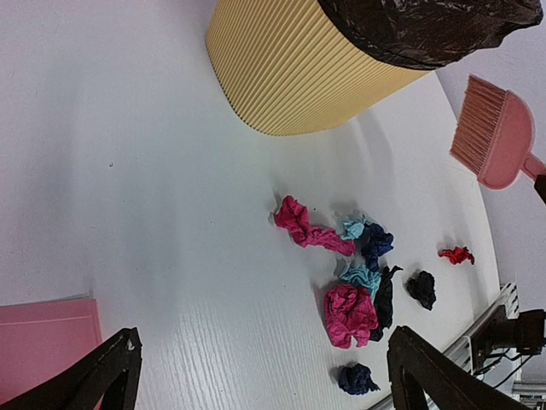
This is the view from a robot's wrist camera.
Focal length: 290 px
the surface at (159, 196) to the surface at (218, 246) dist	74 mm.
depth reading for the surface at (148, 183)	259 mm.
the surface at (237, 106) to the surface at (148, 183) straight line	131 mm.
the surface at (237, 106) z distance from camera	314 mm.
the surface at (213, 395) distance to camera	227 mm.
direct distance the surface at (213, 395)–the surface at (473, 237)	575 mm.
